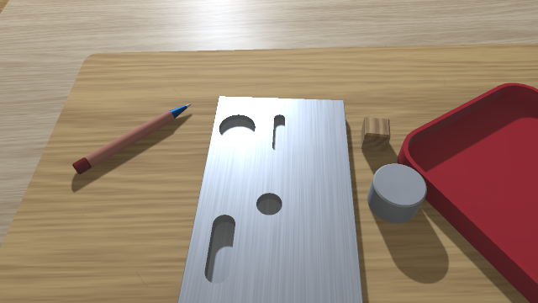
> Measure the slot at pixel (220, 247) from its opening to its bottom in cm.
1.0
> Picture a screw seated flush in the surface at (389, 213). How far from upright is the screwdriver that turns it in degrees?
90
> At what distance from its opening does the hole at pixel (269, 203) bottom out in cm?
0.8
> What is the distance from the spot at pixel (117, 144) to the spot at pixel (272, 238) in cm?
15.2
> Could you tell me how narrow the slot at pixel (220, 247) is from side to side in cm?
1.6
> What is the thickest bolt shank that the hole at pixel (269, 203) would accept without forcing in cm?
1.8
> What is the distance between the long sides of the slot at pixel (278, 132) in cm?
0.9
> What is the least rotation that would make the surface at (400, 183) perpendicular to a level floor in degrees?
90
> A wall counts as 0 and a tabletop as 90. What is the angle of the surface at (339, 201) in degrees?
90
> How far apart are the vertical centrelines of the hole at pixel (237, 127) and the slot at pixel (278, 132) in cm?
3.5
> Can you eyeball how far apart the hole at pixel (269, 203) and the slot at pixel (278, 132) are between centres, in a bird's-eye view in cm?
6.8
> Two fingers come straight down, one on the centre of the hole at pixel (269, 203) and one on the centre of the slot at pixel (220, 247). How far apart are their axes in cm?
4.5
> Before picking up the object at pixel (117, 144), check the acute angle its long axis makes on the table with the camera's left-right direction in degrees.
42
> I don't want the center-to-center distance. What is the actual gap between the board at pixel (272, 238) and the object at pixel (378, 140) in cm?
1.3
